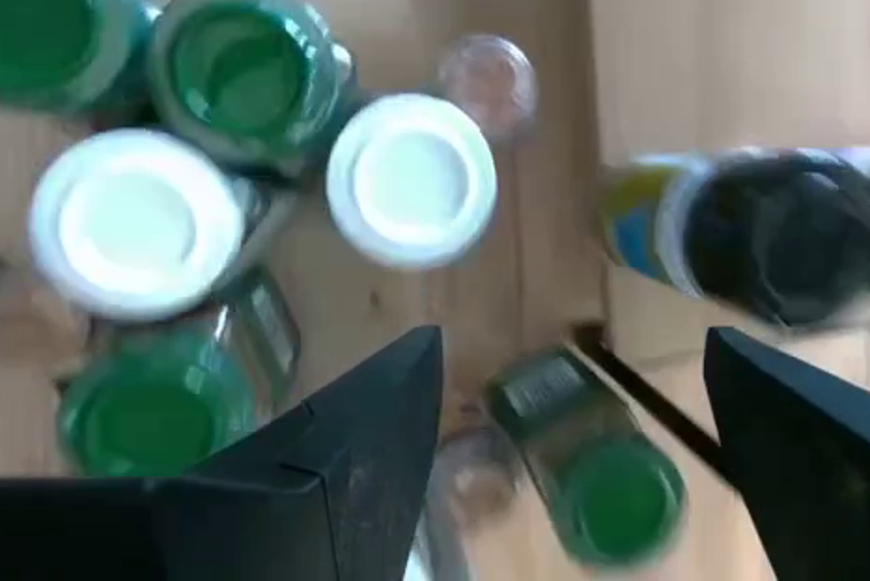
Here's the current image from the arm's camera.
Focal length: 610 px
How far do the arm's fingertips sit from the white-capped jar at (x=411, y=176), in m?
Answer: 0.077
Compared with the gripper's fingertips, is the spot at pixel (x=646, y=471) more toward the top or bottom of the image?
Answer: bottom
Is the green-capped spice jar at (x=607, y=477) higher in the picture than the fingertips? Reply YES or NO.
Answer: NO
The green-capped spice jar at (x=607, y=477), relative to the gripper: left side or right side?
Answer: right
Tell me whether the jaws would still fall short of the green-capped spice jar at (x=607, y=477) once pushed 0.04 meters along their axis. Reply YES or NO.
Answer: YES
